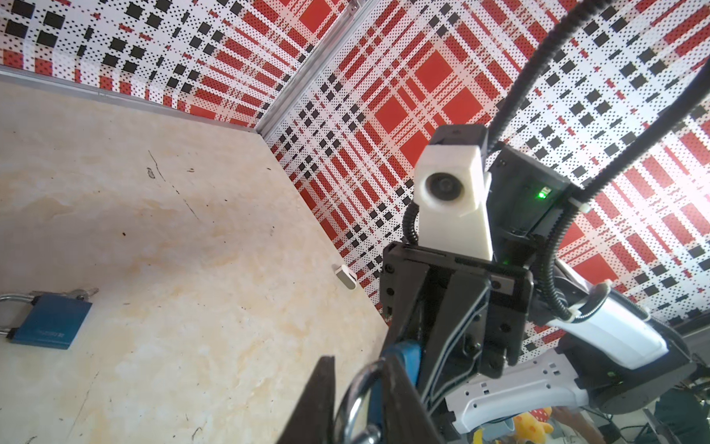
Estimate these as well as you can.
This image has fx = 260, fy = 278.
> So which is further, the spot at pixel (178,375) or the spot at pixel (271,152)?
the spot at pixel (271,152)
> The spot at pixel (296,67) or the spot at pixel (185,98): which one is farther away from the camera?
the spot at pixel (296,67)
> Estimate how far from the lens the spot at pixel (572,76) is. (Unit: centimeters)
56.5 cm
